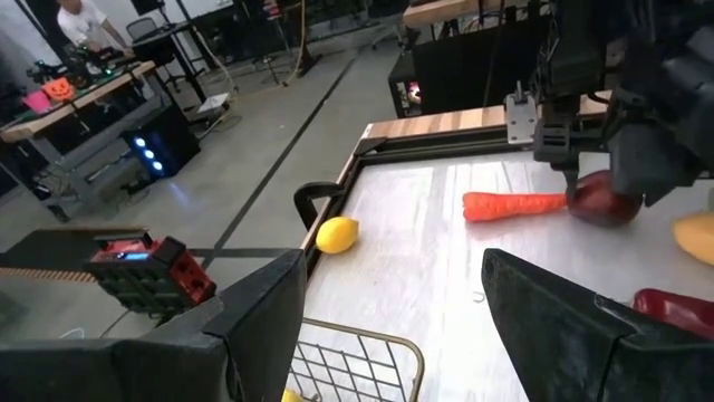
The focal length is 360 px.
Input: open gripper how much for the small yellow round fruit at x=338, y=230? A rough figure will do.
Output: Maybe 6 centimetres.
Input: Compare the depth of the dark red apple and the small yellow round fruit at x=338, y=230. Which is farther?
Output: That's the small yellow round fruit.
Input: What's the z-distance of the carrot from the camera? A rough figure will do.
Output: It's about 50 centimetres away.
Input: In the actual world, the small yellow round fruit at x=338, y=230 is how far from the dark red apple at x=606, y=208? A rough figure will do.
Output: They're about 34 centimetres apart.
